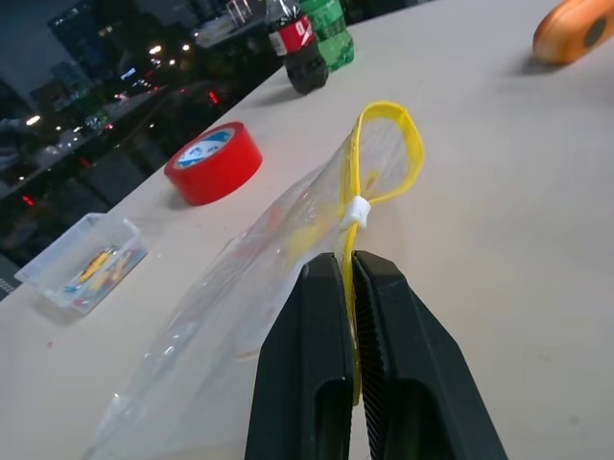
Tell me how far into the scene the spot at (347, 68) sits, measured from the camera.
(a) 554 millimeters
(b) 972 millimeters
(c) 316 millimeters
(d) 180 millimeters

a

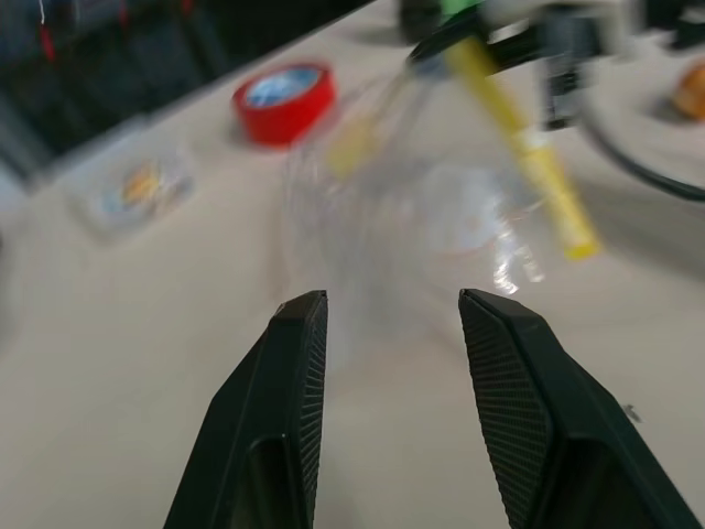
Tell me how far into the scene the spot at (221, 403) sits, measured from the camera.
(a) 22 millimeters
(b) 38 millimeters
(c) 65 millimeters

c

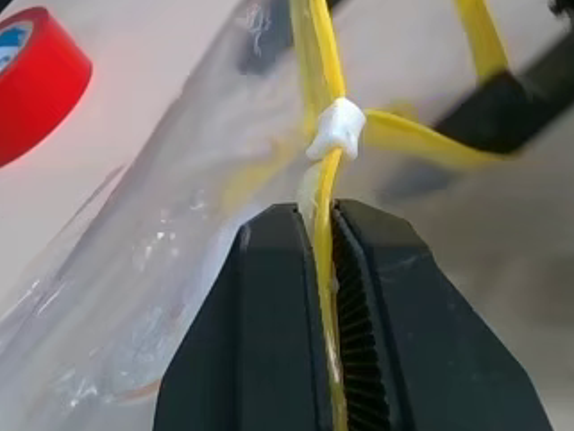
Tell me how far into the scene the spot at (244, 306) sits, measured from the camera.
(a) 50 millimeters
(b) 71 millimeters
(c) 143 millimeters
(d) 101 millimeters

b

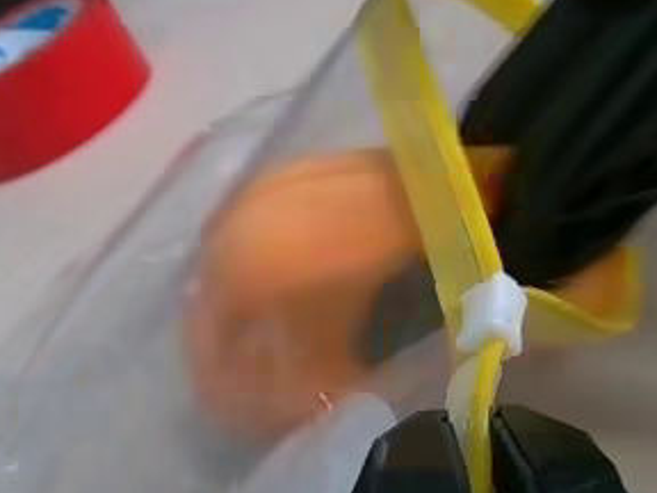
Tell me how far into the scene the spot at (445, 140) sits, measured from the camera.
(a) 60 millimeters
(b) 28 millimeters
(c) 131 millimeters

c

